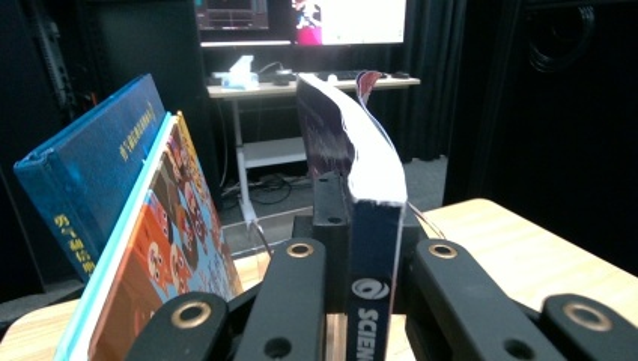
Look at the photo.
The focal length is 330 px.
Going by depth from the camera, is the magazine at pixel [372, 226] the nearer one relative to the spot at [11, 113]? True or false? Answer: true
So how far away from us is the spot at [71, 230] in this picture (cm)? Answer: 9.8cm
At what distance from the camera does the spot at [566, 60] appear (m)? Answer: 1.241m
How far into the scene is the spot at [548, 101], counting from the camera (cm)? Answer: 133.3cm
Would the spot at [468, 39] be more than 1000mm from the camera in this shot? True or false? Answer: true
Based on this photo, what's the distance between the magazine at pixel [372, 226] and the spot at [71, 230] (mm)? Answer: 93mm
